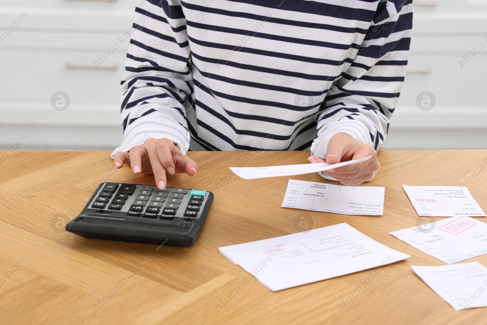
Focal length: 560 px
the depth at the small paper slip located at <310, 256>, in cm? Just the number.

64.4

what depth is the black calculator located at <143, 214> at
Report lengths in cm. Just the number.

68.5

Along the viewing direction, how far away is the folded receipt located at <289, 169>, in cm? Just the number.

71.7

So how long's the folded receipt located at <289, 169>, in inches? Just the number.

7.0

